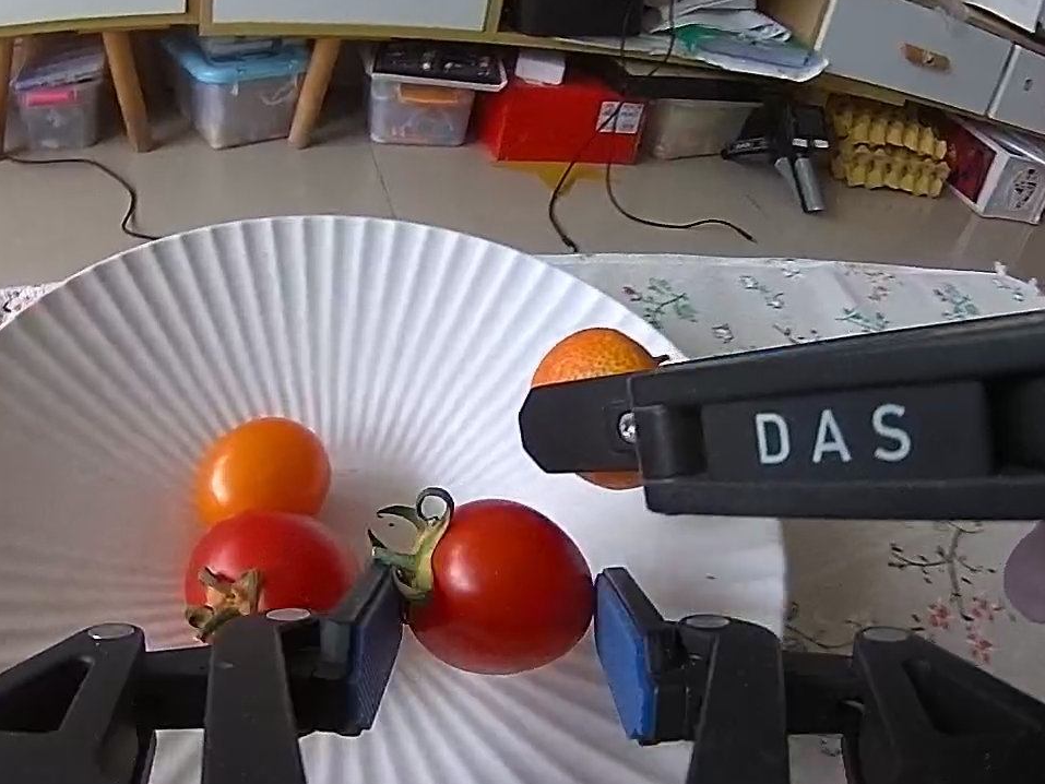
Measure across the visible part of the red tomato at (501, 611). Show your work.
Real size ≈ 3.1 cm
Edges: (501, 500), (501, 674)
Apparent size = 674 − 500 = 174 px
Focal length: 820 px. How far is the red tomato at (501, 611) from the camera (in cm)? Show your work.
Distance = focal length × real size / apparent size = 820 × 3.1 / 174 = 14.6 cm
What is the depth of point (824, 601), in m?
0.225
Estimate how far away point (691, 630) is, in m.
0.105
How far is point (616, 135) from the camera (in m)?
1.146
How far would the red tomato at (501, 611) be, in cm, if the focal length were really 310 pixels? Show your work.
Distance = focal length × real size / apparent size = 310 × 3.1 / 174 = 5.5 cm
